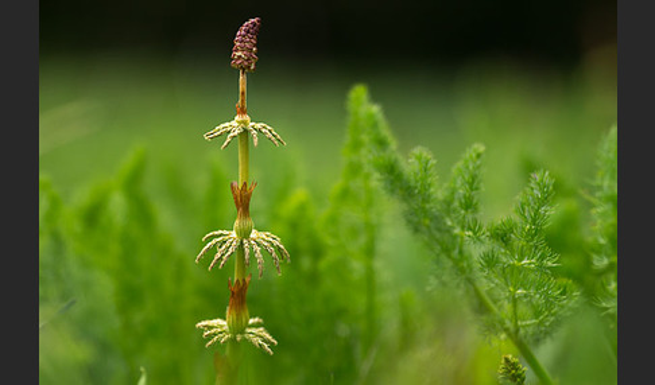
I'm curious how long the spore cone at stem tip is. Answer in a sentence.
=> In real life, the spore cone at stem tip is about 2.2 cm long.
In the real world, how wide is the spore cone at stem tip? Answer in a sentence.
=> From the image, the width of the spore cone at stem tip is estimated at 0.9 cm.
